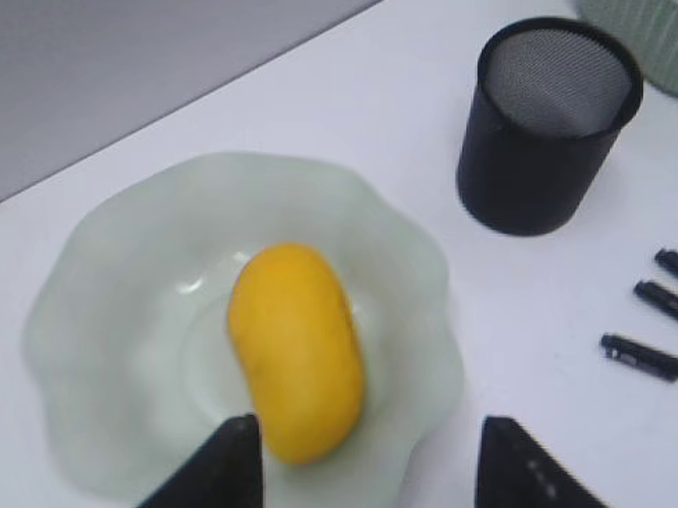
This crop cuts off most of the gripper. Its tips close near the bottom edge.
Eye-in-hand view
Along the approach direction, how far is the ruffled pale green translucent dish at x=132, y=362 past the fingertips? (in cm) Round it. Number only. 23
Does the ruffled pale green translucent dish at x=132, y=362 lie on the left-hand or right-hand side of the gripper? left
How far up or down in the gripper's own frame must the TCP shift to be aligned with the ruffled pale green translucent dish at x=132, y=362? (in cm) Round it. 10 down
